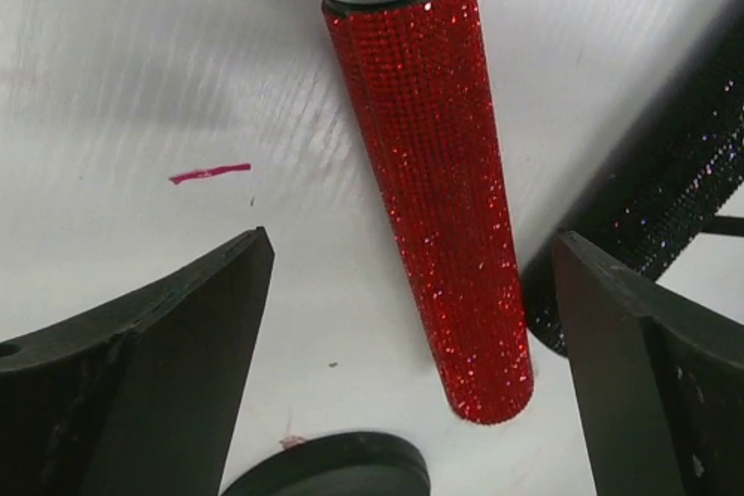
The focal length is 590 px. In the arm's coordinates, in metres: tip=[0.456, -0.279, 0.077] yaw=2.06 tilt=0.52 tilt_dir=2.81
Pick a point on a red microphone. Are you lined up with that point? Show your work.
Red microphone: at (430, 212)
Where the gripper would land: (373, 185)
Error right in the image ≈ 0.014 m
Error up in the image ≈ -0.006 m
Image right, in the arm's axes = (cos(yaw), sin(yaw)) = (cos(2.06), sin(2.06)) = (-0.470, 0.883)
Image up, in the arm's axes = (-sin(yaw), cos(yaw)) = (-0.883, -0.470)
Move = error right × image right + error up × image up = 0.014 × (-0.470, 0.883) + (-0.006) × (-0.883, -0.470) = (-0.001, 0.015) m
Goal = tip + move = (0.456, -0.279) + (-0.001, 0.015) = (0.455, -0.264) m
Distance to move = √((-0.001)² + 0.015²) = 0.015 m
Lined up (within 0.02 m)? 0.015 < 0.02, so yes
